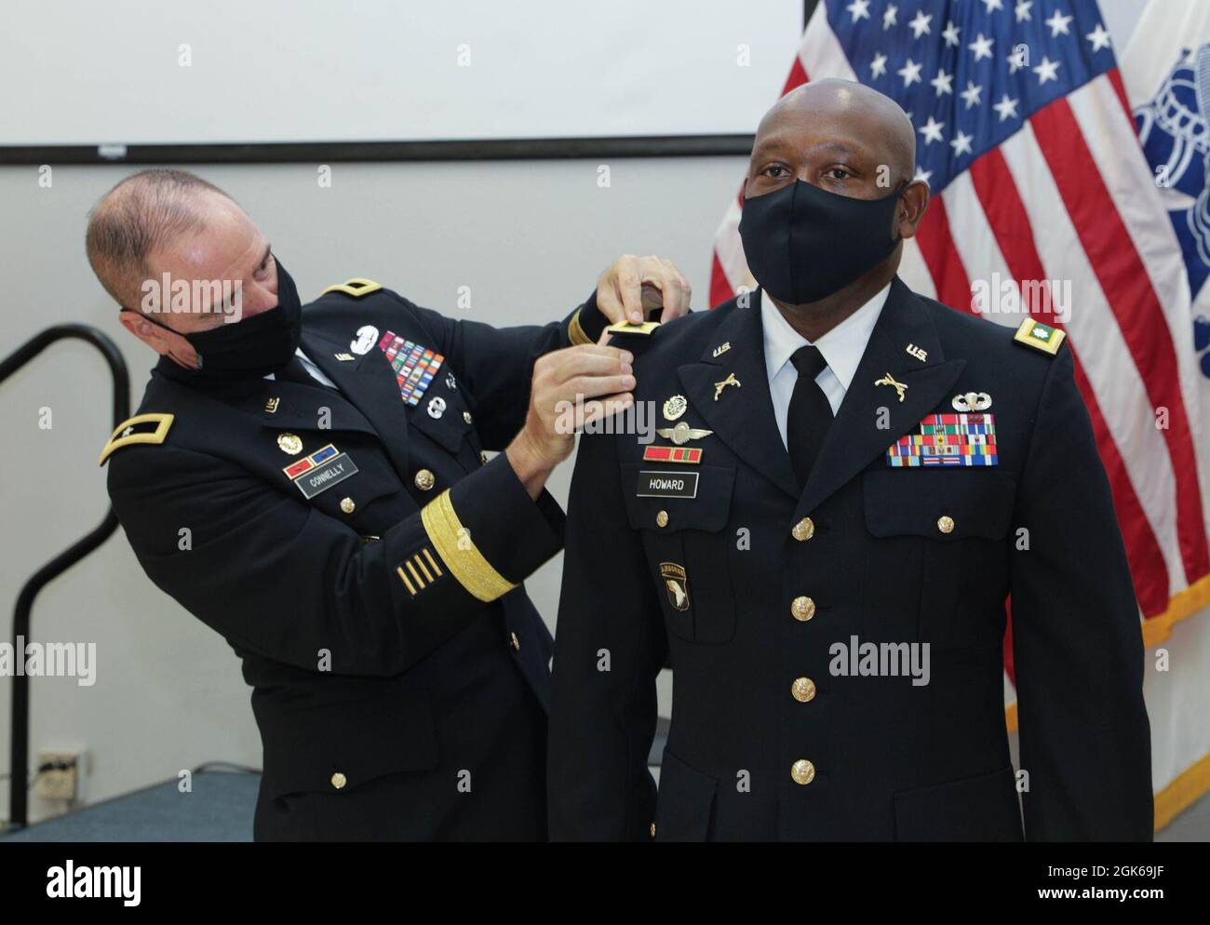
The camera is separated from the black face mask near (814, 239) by 74 in.
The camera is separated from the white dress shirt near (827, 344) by 77 in.
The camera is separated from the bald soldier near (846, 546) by 75 in.
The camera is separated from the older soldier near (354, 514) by 92 in.
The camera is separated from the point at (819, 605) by 75 in.
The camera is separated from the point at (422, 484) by 95 in.
